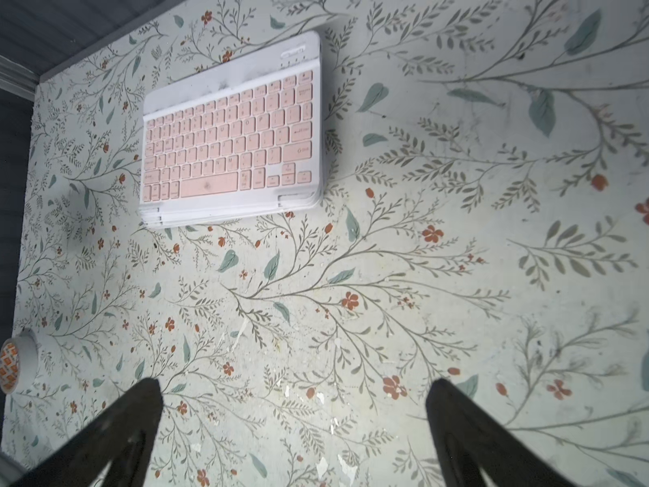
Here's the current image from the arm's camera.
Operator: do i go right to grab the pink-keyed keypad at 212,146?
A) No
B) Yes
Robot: A) No
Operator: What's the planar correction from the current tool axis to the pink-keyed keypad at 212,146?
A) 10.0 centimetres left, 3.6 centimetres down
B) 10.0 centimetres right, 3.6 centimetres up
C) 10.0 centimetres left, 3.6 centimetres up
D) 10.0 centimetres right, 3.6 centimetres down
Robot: C) 10.0 centimetres left, 3.6 centimetres up
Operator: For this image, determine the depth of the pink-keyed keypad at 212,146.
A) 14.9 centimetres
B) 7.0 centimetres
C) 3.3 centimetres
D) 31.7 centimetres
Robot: D) 31.7 centimetres
